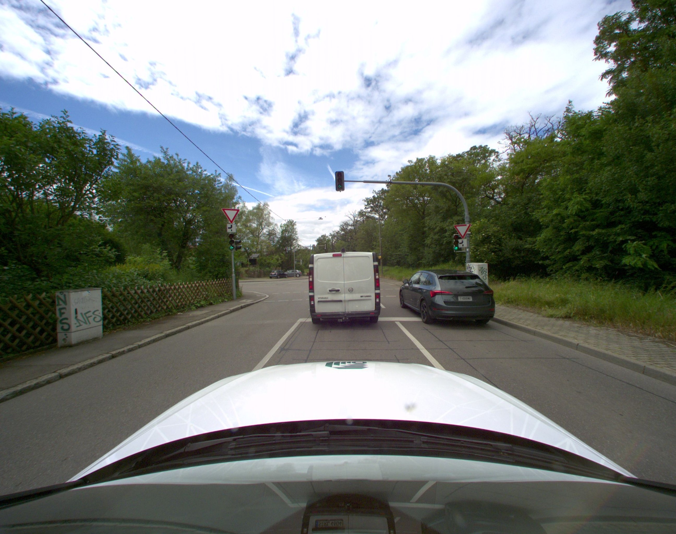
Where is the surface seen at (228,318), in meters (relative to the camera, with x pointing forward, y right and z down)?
(8.26, -3.73, 1.71)

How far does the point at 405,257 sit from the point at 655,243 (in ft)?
96.0

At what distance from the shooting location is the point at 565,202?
11.3 metres

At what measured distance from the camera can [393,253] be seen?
36.9 m

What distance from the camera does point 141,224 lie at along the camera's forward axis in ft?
34.6

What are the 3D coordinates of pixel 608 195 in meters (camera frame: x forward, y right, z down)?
(9.63, 10.11, -2.64)

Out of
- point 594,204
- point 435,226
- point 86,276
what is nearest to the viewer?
point 86,276

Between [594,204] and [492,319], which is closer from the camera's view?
[492,319]

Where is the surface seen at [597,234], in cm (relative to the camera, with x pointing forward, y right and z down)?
(933, 941, -115)

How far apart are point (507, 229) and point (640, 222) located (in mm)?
6938

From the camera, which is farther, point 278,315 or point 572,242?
point 572,242

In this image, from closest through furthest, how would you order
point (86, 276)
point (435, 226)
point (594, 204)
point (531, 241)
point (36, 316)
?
point (36, 316)
point (86, 276)
point (594, 204)
point (531, 241)
point (435, 226)

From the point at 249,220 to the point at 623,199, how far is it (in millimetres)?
59426

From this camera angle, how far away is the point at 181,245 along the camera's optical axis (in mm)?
14016

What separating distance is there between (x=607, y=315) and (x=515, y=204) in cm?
1200

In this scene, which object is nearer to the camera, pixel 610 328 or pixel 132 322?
pixel 610 328

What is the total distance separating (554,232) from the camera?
11.9 meters

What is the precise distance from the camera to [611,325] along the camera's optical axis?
5.50m

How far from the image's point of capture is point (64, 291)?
5.14m

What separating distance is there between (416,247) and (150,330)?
88.9 ft

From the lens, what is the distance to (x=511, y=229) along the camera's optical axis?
15.9 meters

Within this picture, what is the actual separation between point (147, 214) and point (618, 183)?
18.0 m

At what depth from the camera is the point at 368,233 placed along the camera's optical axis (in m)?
64.3
